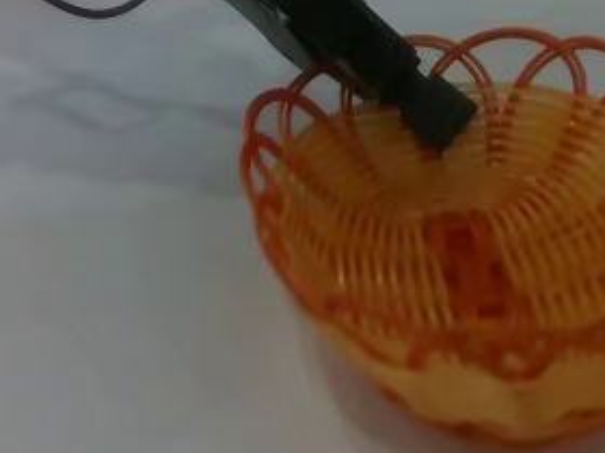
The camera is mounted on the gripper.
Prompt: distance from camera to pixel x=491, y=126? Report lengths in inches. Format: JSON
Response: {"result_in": 15.8}

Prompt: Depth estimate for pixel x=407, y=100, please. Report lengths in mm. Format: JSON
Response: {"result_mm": 389}

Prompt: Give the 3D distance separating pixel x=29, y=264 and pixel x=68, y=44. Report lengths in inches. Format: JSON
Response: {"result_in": 6.8}

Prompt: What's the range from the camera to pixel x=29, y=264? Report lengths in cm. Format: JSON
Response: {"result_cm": 39.6}

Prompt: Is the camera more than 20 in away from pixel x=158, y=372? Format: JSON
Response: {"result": false}

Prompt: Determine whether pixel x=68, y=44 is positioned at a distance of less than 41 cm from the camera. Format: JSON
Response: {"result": false}

